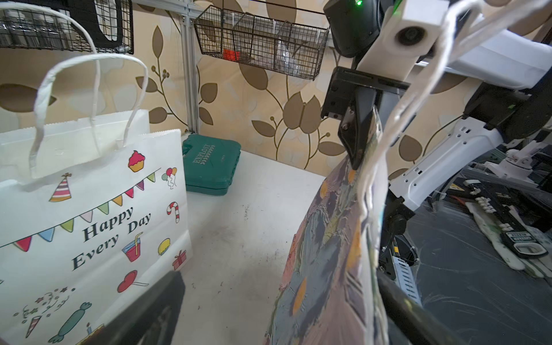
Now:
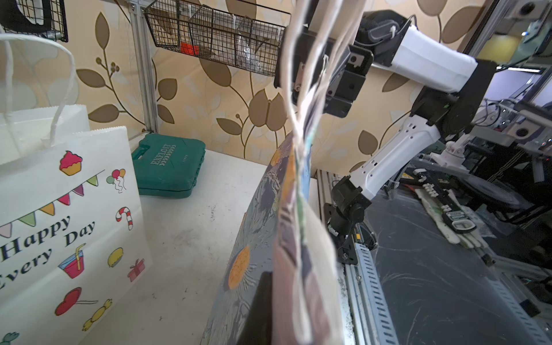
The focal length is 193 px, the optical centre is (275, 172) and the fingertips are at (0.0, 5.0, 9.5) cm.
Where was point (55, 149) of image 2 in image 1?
[126, 148]
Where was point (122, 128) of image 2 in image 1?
[177, 131]
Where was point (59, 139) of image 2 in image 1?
[129, 140]
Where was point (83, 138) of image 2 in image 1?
[147, 139]
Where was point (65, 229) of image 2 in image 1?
[129, 219]
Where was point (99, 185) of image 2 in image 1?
[155, 181]
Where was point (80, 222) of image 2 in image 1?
[139, 213]
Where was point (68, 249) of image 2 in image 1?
[130, 236]
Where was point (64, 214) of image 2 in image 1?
[129, 205]
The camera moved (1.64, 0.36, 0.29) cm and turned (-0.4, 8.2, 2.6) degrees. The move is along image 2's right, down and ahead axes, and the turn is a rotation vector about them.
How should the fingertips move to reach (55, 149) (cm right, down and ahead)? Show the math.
Same point in image 1: (126, 148)
Lens distortion: small
Without the rotation = (126, 148) rotated by (0.4, -8.2, -2.6) degrees = (75, 152)
Disparity in x = 75 - 55 = 20 px
Pixels from centre = 75 - 275 = -200 px
Depth = (focal length · move right - pixels from centre · move ahead) / disparity = (193 · 1.64 - (-200) · 0.29) / 20 = (316.52 - (-58)) / 20 = 374.52 / 20 = 18.7 cm
Right of the camera ≈ -21.4 cm
Down from the camera ≈ -2.1 cm
From the fingertips = (right, down, depth) - fingertips = (-21.4, -2.1, 18.7) - (0.0, 5.0, 9.5) = (-21.4, -7.1, 9.2) cm
Is that point where the fingertips would close? no
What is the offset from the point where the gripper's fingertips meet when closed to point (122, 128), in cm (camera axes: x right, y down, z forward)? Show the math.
Same point in image 1: (177, 131)
Lens distortion: small
Without the rotation = (177, 131) rotated by (0.4, -8.2, -2.6) degrees = (137, 131)
Disparity in x = 137 - 122 = 15 px
Pixels from centre = 137 - 275 = -138 px
Depth = (focal length · move right - pixels from centre · move ahead) / disparity = (193 · 1.64 - (-138) · 0.29) / 15 = (316.52 - (-40.02)) / 15 = 356.54 / 15 = 23.8 cm
Right of the camera ≈ -18.9 cm
Down from the camera ≈ -5.0 cm
From the fingertips = (right, down, depth) - fingertips = (-18.9, -5.0, 23.8) - (0.0, 5.0, 9.5) = (-18.9, -10.0, 14.3) cm
Is that point where the fingertips would close? no
